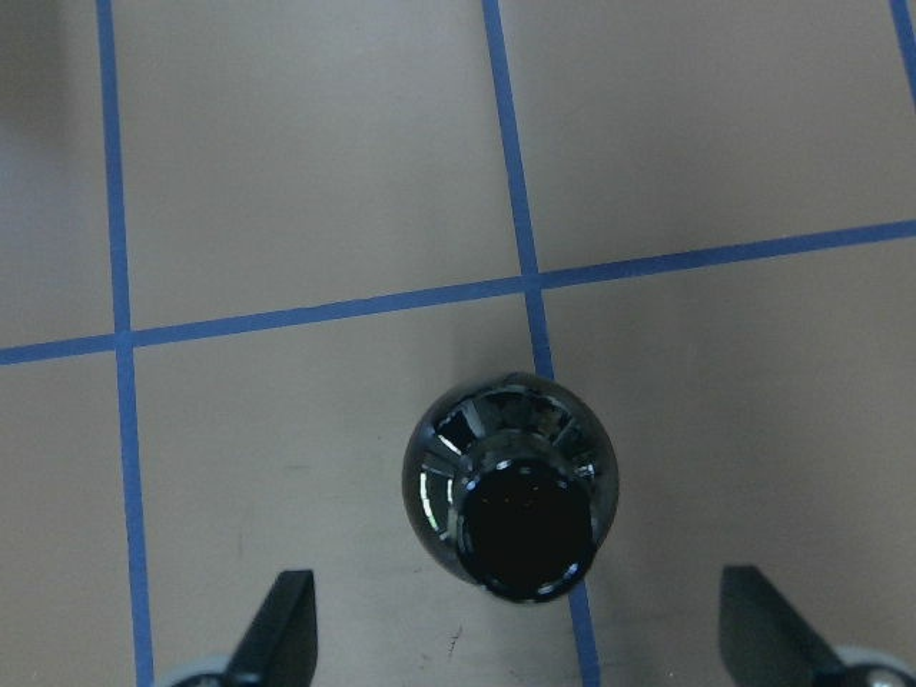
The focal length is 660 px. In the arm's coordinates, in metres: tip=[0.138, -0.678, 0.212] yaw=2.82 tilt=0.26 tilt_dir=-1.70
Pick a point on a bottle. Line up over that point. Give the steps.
Bottle: pixel (510, 464)
Where the gripper would land: (504, 503)
Offset right in the picture ≈ -0.001 m
Offset up in the picture ≈ 0.030 m
Picture right, in the arm's axes = (cos(yaw), sin(yaw)) = (cos(2.82), sin(2.82)) = (-0.949, 0.316)
Picture up, in the arm's axes = (-sin(yaw), cos(yaw)) = (-0.316, -0.949)
Move = offset right × picture right + offset up × picture up = -0.001 × (-0.949, 0.316) + 0.030 × (-0.316, -0.949) = (-0.009, -0.029) m
New position = tip + move = (0.138, -0.678) + (-0.009, -0.029) = (0.129, -0.707) m
Distance to move = √((-0.009)² + (-0.029)²) = 0.030 m
Lined up to begin with (within 0.02 m)? 0.030 ≥ 0.02, so no
